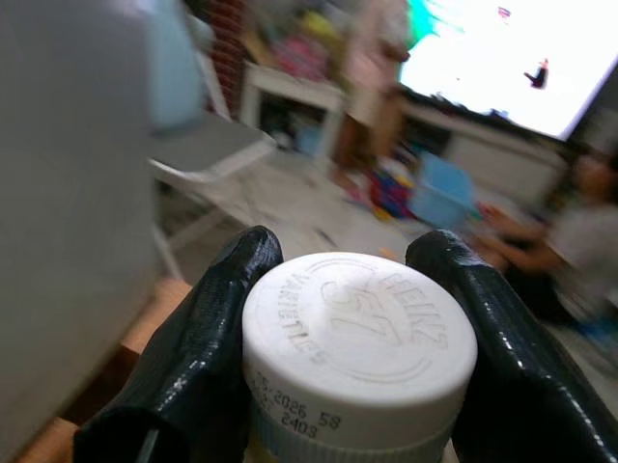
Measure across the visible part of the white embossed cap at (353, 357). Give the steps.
Physical size ≈ 3.5 cm
Endpoints: (244, 357), (475, 357)
Apparent size = 475 - 244 = 231 px
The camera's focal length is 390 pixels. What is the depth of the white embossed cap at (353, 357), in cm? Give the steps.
Depth = focal length · physical size / apparent size = 390 · 3.5 / 231 = 5.9 cm
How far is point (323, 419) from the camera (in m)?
0.06
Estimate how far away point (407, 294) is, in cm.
6.8
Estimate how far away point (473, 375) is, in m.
0.06
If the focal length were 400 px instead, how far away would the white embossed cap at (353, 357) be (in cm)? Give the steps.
Depth = focal length · physical size / apparent size = 400 · 3.5 / 231 = 6.1 cm
